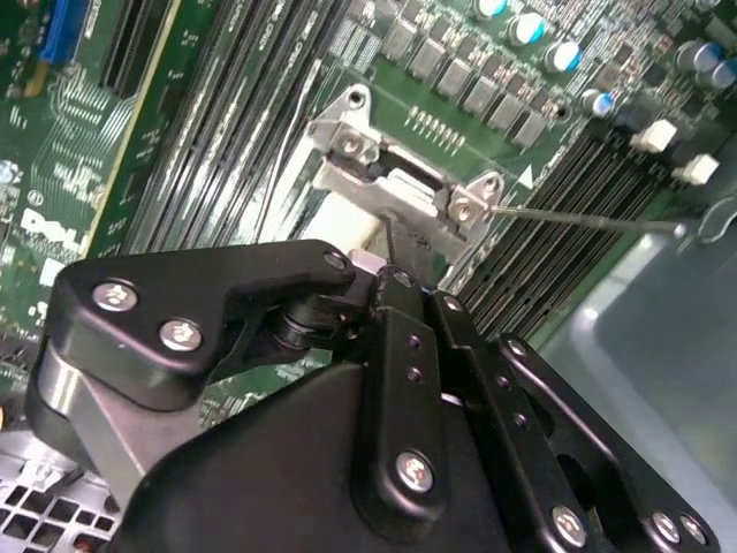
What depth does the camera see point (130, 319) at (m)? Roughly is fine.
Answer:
~0.07 metres.
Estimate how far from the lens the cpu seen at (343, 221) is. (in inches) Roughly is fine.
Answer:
~6 inches.
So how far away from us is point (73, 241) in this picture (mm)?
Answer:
~172 millimetres.
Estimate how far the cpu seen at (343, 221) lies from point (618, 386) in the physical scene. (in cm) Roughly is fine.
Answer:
~11 centimetres.
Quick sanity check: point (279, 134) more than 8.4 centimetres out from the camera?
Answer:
Yes.
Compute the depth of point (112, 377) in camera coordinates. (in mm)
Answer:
~66 millimetres.
